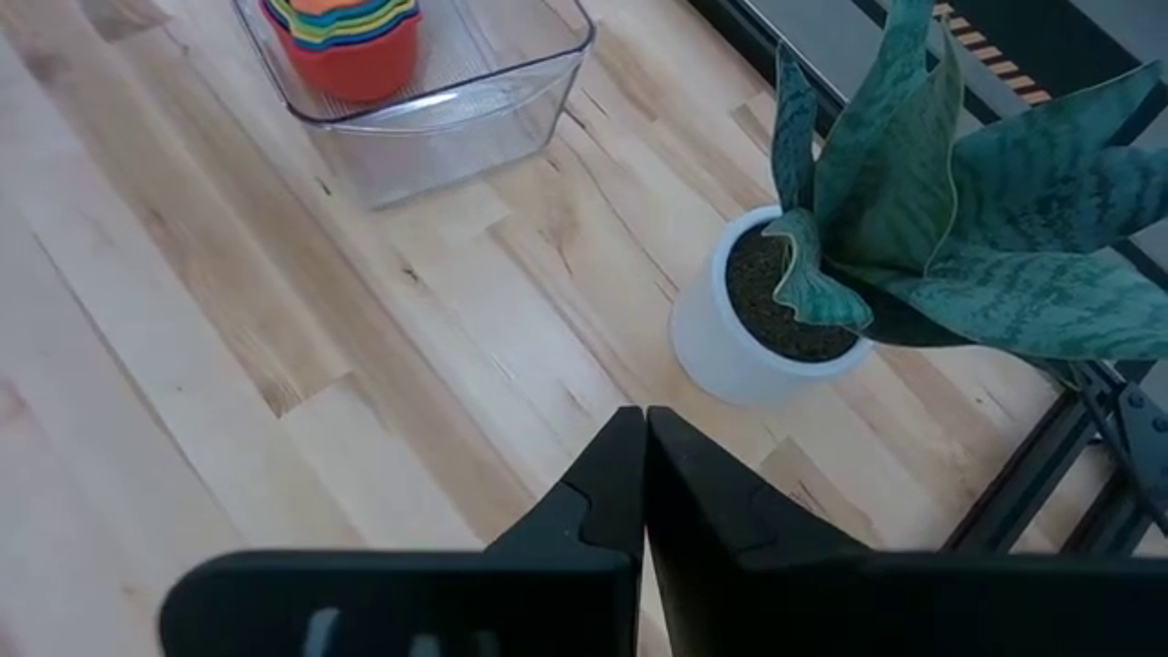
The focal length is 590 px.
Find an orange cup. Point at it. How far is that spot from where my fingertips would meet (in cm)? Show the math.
Where the fingertips would meet: at (650, 433), depth ≈ 10.9 cm
Orange cup: at (362, 72), depth ≈ 35.5 cm
Ahead = object depth - fingertip depth = 35.5 - 10.9 = 24.6 cm
Right of the fingertips ≈ -15.0 cm
Down from the fingertips ≈ -17.6 cm
Straight-line distance = sqrt(ahead^2 + right^2 + down^2) = sqrt(24.6^2 + (-15.0)^2 + (-17.6)^2) = 33.8 cm
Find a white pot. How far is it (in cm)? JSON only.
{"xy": [736, 367], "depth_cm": 31.1}
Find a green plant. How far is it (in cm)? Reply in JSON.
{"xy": [942, 229], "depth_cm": 18.8}
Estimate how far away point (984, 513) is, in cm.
35.4
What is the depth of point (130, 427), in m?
0.296
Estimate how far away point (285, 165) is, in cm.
35.9
